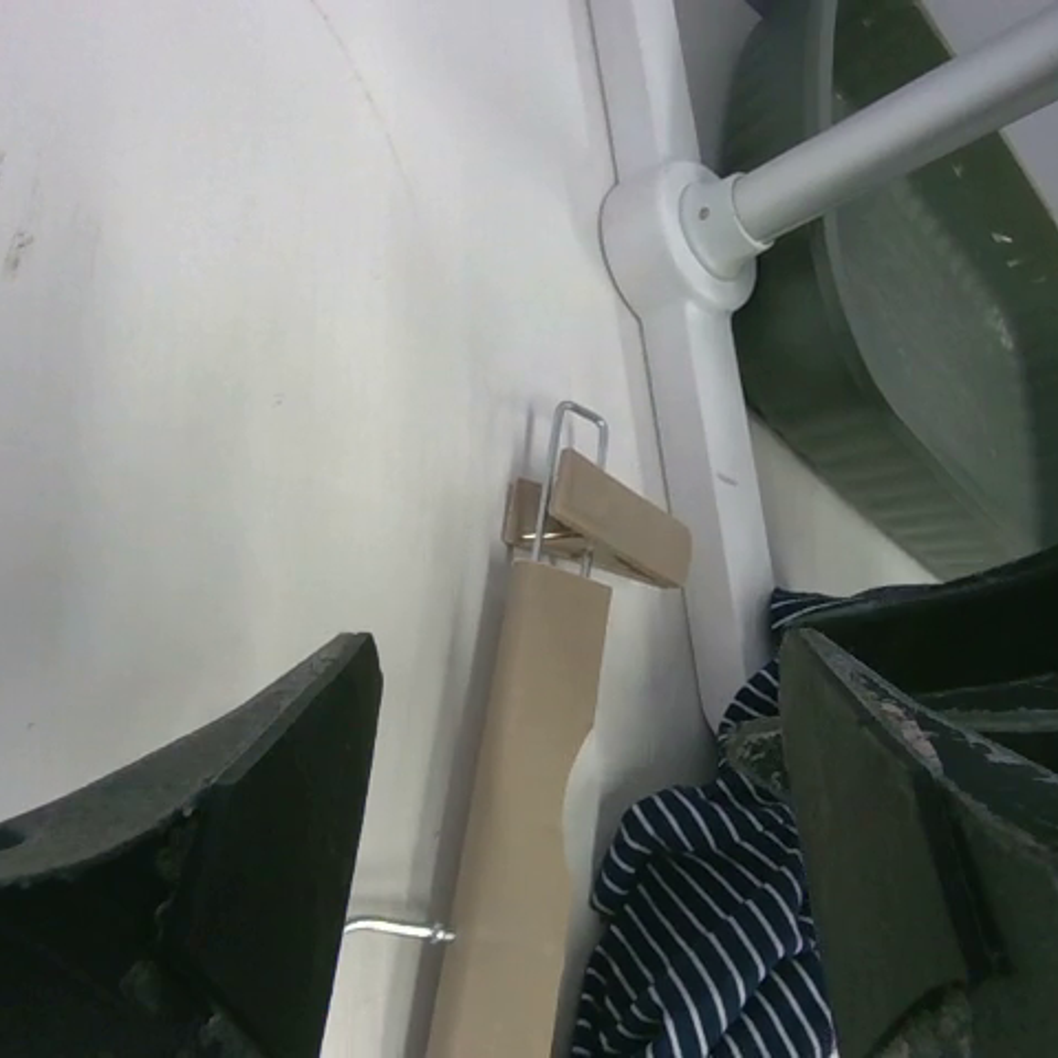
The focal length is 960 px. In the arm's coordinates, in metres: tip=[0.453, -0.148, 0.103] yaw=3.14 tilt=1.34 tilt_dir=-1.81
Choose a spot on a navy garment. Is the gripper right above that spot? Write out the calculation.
Navy garment: pixel (704, 975)
Spot straight below the gripper: (289, 721)
Gap right in the image ≈ 0.093 m
Gap up in the image ≈ -0.055 m
Image right, in the arm's axes = (cos(yaw), sin(yaw)) = (cos(3.14), sin(3.14)) = (-1.000, 0.002)
Image up, in the arm's axes = (-sin(yaw), cos(yaw)) = (-0.002, -1.000)
Move = gap right · image right + gap up · image up = 0.093 · (-1.000, 0.002) + (-0.055) · (-0.002, -1.000) = (-0.093, 0.055) m
New position = tip + move = (0.453, -0.148) + (-0.093, 0.055) = (0.360, -0.093) m
Distance to move = √((-0.093)² + 0.055²) = 0.108 m
Lined up (within 0.02 m)? 0.108 ≥ 0.02, so no
